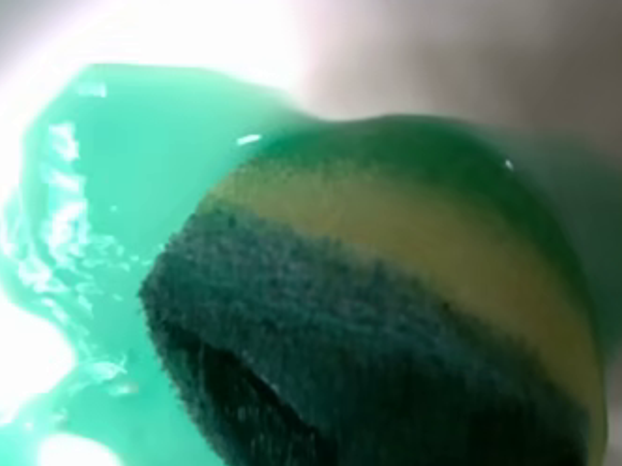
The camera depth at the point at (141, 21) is 6.7 centimeters.
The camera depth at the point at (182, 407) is 9.5 centimeters.
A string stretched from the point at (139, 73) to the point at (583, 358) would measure 6.6 centimeters.
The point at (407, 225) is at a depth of 7.0 centimeters.
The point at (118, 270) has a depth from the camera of 8.6 centimeters.
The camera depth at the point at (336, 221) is 7.2 centimeters.
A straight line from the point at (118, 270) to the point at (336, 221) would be 3.3 centimeters long.
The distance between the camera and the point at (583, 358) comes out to 7.8 centimeters.
